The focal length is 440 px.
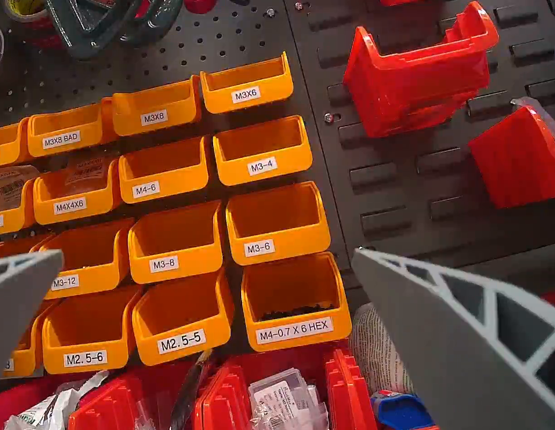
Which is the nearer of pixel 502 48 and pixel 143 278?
pixel 143 278

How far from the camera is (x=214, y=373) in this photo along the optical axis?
397mm

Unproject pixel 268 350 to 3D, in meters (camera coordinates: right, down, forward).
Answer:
(-0.006, 0.121, 0.407)

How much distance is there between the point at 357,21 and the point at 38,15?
387mm

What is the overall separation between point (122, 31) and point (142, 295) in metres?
0.267

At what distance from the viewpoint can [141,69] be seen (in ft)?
1.733

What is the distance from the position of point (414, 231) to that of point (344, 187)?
0.279 feet

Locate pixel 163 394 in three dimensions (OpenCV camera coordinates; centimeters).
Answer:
(-10.4, 17.3, 42.3)

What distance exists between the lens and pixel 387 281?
0.345 feet

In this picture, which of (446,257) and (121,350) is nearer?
(121,350)

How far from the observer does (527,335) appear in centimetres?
7.8

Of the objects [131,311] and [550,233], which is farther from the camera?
[550,233]

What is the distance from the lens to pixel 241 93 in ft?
1.420

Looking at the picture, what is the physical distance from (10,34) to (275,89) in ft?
1.240

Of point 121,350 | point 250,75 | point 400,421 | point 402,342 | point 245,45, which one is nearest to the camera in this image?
point 402,342

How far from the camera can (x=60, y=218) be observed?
434mm

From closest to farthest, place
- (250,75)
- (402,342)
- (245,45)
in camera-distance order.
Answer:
(402,342) → (250,75) → (245,45)

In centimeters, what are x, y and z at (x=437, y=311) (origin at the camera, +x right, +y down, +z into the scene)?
(3.0, 1.8, 8.7)

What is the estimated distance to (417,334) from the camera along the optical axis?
0.097 m

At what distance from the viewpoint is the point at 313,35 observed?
51.7cm

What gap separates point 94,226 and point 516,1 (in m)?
0.566

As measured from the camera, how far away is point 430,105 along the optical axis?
396 mm

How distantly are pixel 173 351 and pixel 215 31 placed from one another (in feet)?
1.228
